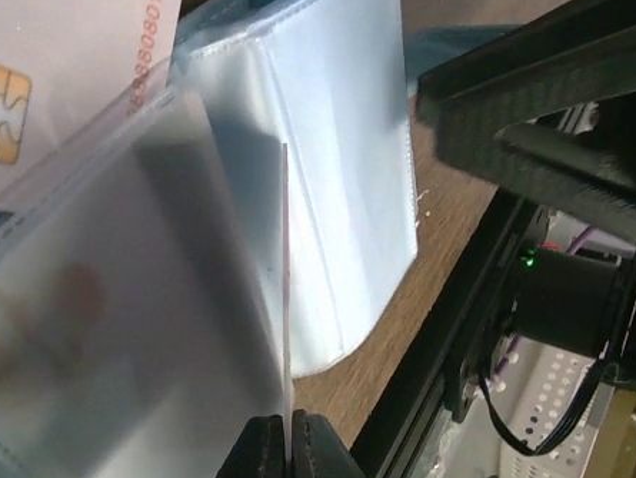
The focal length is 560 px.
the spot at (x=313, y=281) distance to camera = 13.3 centimeters
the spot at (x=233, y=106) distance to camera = 10.0 centimeters
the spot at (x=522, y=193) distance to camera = 14.3 centimeters
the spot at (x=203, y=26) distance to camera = 9.8 centimeters
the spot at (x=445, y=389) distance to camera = 33.6 centimeters
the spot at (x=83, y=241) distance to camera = 7.7 centimeters
